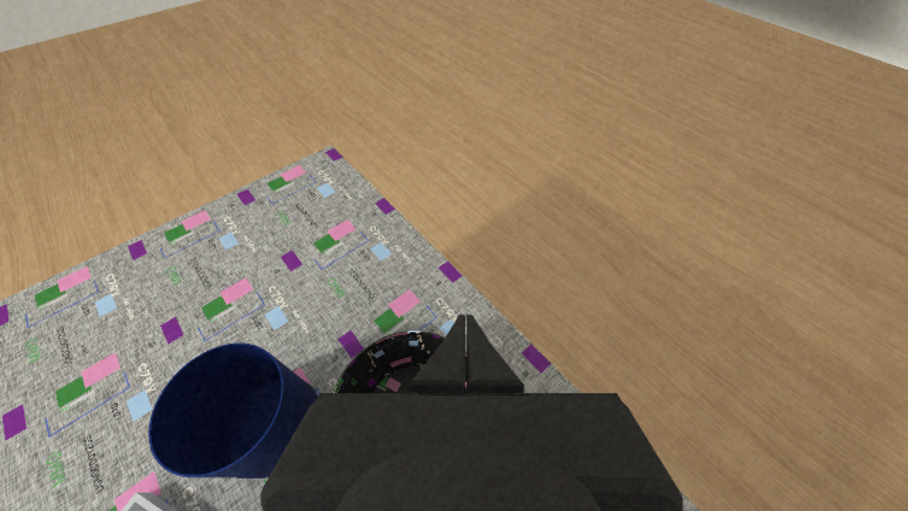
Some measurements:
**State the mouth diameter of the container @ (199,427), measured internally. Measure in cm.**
Approximately 13.5 centimetres.

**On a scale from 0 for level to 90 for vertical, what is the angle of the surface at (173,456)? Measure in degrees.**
Approximately 89 degrees.

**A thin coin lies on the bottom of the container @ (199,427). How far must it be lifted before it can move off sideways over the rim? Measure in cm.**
Approximately 14.8 centimetres.

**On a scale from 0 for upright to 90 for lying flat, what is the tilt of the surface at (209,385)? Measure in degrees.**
Approximately 1 degree.

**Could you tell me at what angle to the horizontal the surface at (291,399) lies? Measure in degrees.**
Approximately 89 degrees.

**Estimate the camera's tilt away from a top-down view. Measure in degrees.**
Approximately 34 degrees.

